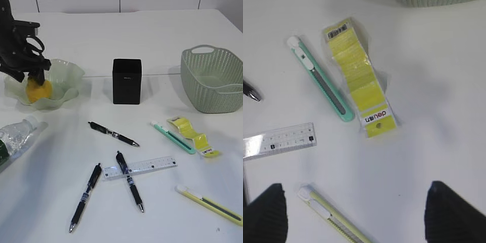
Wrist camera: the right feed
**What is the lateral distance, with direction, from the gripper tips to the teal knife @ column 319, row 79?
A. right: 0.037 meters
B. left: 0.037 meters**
B

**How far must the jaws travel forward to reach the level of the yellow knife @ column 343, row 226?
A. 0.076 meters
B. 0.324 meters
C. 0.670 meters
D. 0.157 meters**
D

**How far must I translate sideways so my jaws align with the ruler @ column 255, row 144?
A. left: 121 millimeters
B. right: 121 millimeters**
A

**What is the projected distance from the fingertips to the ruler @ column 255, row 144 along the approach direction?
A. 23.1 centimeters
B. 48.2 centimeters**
A

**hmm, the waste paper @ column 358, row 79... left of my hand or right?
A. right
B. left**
A

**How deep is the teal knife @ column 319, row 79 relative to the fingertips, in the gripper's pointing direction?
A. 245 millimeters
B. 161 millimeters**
A

